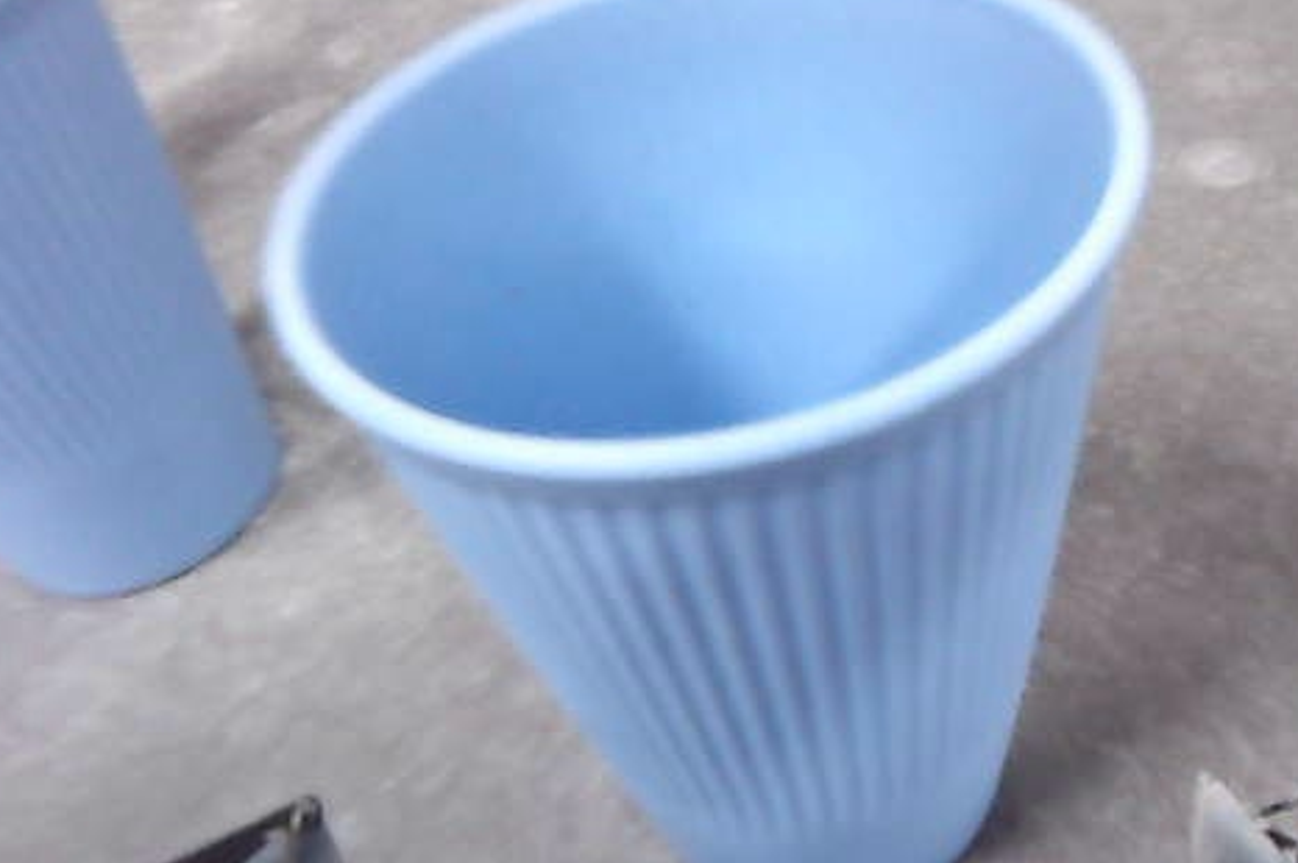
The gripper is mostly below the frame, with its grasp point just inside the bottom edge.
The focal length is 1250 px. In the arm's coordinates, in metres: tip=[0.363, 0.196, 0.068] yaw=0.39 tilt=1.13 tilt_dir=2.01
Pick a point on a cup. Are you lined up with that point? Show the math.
Cup: pixel (728, 460)
Where the gripper would land if lowered straight down: (778, 836)
Gap right in the image ~ 0.002 m
Gap up in the image ~ 0.001 m
Image right, in the arm's axes = (cos(yaw), sin(yaw)) = (cos(0.39), sin(0.39)) = (0.925, 0.380)
Image up, in the arm's axes = (-sin(yaw), cos(yaw)) = (-0.380, 0.925)
Move = gap right * image right + gap up * image up = 0.002 * (0.925, 0.380) + 0.001 * (-0.380, 0.925) = (0.001, 0.002) m
Goal = tip + move = (0.363, 0.196) + (0.001, 0.002) = (0.364, 0.198) m
Length of the move = sqrt(0.001**2 + 0.002**2) = 0.002 m
Lined up (within 0.02 m)? 0.002 < 0.02, so yes
